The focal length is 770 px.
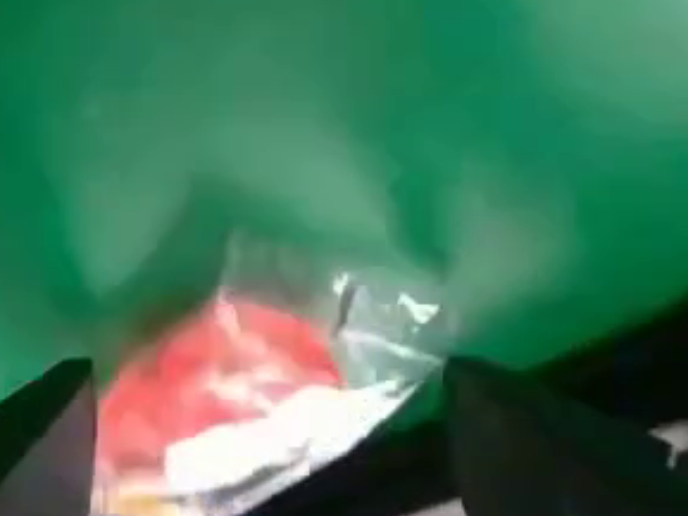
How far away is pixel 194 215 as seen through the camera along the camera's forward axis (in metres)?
0.094

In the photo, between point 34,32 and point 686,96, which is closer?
point 34,32

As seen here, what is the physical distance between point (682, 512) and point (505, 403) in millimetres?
26

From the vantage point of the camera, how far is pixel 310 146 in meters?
0.088

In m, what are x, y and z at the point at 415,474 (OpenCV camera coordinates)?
(0.013, 0.041, 0.152)

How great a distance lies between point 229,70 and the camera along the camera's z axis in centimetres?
7.6

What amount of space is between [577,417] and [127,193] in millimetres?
57

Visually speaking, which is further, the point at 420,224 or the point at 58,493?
the point at 420,224

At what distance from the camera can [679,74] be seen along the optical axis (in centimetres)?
8.7

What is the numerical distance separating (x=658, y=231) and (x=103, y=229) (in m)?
0.072

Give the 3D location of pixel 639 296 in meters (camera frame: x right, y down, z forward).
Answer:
(0.043, 0.006, 0.124)

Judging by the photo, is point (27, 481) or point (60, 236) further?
point (60, 236)

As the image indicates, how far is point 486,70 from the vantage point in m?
0.082

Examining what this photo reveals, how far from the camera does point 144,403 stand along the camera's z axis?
117 millimetres

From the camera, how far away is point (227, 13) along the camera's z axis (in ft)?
0.231

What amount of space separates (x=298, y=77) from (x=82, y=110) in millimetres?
22

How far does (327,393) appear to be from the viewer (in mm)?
118

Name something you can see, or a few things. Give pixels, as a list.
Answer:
- red-and-clear wrapped candy (232, 388)
